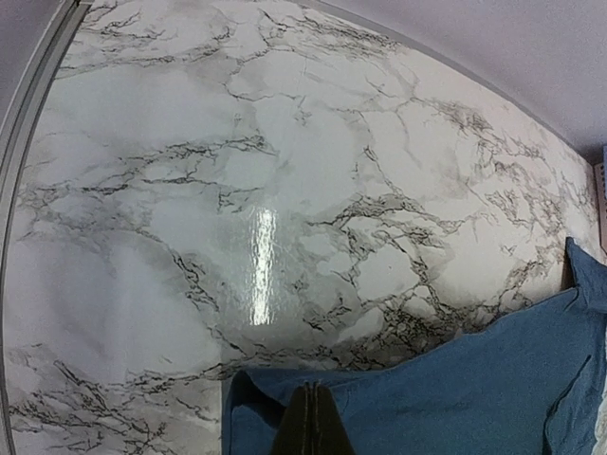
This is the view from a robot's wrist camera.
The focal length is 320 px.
* **nearest to cam (the spot at pixel [49, 331]|the blue cloth at [455, 398]):** The spot at pixel [49, 331]
* **the spot at pixel [361, 212] z distance from camera:** 23.5 cm
* **the spot at pixel [54, 196] z distance from camera:** 15.5 cm
